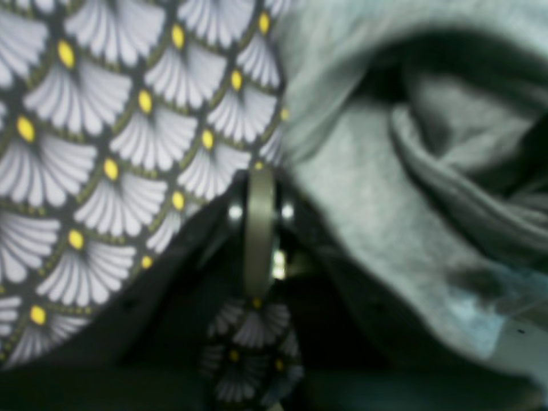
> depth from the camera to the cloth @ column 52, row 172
9.7 cm.
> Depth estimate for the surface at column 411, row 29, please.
11.7 cm.
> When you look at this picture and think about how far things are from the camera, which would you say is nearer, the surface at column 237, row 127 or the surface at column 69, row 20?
The surface at column 69, row 20.
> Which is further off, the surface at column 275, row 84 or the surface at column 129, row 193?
The surface at column 275, row 84.
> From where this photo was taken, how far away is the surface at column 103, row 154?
10.4 cm.
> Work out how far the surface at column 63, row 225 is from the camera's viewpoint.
10.0 cm.
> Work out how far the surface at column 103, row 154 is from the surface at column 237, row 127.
5.2 cm.
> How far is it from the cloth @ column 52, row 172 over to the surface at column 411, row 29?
13.6 cm.
